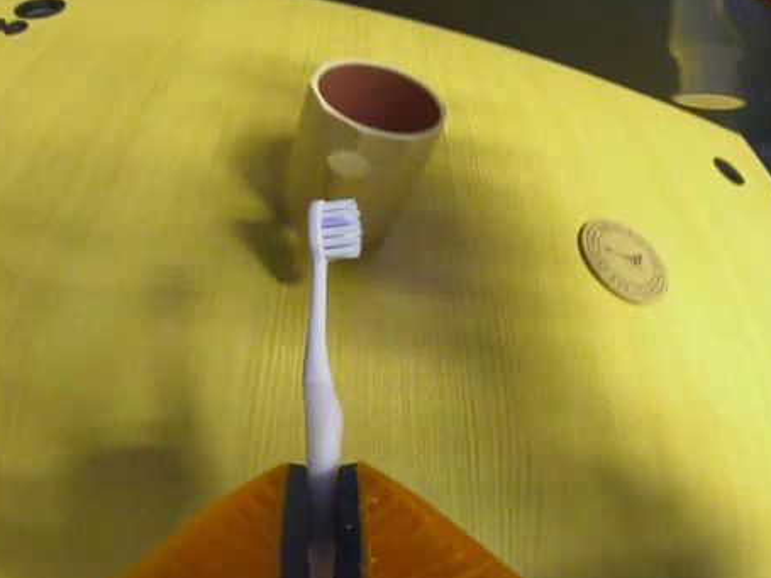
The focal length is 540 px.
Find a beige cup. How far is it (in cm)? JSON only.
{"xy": [371, 111], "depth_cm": 32.2}
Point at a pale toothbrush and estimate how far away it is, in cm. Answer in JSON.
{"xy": [334, 217], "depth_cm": 17.5}
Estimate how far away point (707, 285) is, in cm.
40.3
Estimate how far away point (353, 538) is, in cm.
9.6
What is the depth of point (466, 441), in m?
0.256
